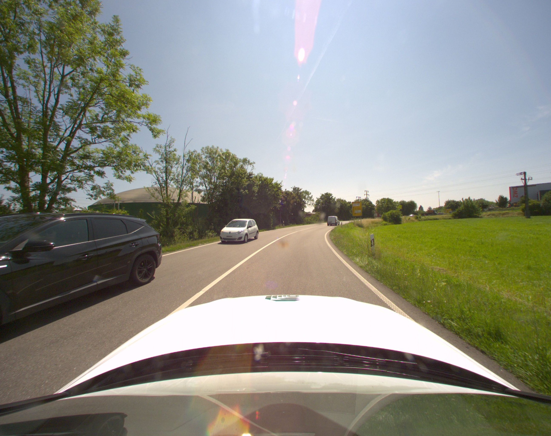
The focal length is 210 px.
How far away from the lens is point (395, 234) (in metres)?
27.0

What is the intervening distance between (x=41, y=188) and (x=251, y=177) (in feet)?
61.9

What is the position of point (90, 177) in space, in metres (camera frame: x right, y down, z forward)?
(-7.51, -1.55, 8.21)

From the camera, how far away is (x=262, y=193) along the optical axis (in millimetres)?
26896

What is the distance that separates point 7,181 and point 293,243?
11.7m

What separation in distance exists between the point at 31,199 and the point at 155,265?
5.53 m

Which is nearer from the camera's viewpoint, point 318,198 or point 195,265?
point 195,265

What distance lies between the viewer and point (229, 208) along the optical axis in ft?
68.4

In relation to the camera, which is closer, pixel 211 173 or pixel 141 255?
pixel 141 255

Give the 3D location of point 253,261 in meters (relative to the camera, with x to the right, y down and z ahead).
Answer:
(-0.92, 1.56, 7.36)

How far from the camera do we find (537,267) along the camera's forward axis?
8.53 metres

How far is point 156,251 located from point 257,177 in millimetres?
24346

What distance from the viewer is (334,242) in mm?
12758

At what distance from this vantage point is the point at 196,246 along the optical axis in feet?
37.3

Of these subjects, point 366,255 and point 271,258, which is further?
point 271,258

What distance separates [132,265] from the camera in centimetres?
443

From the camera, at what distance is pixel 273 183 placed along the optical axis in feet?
97.3

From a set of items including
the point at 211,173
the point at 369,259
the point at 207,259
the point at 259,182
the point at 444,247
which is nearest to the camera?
the point at 369,259

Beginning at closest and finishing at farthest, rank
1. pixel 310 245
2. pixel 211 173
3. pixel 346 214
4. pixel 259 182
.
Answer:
1. pixel 310 245
2. pixel 211 173
3. pixel 259 182
4. pixel 346 214

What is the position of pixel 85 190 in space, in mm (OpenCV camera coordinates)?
(-8096, -1095, 8628)

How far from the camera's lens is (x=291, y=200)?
130 feet

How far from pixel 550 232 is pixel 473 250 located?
17465 millimetres

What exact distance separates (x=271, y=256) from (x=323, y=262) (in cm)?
219
